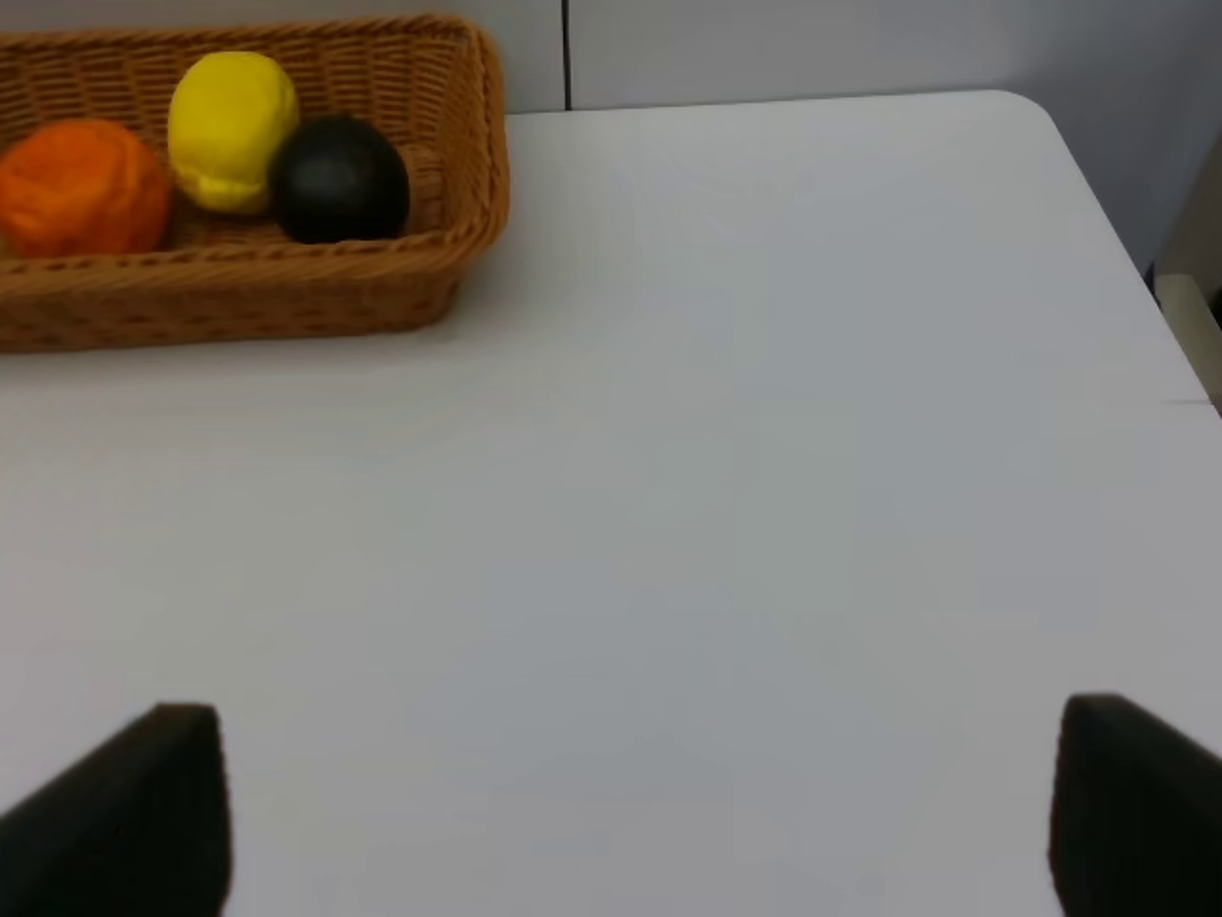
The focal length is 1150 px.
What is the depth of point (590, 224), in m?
0.588
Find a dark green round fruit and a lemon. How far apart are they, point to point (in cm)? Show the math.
Dark green round fruit: pixel (338, 178), depth ≈ 51.2 cm
Lemon: pixel (235, 128), depth ≈ 52.9 cm
Difference in the image plane ≈ 5.7 cm
Depth difference = 52.9 - 51.2 = 1.7 cm
Distance = √(difference in the image plane² + depth difference²) = √(5.7² + 1.7²) = 5.9 cm
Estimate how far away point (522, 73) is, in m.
0.633
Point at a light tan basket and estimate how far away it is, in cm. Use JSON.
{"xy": [231, 285], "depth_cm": 46.9}
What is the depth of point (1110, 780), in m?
0.106
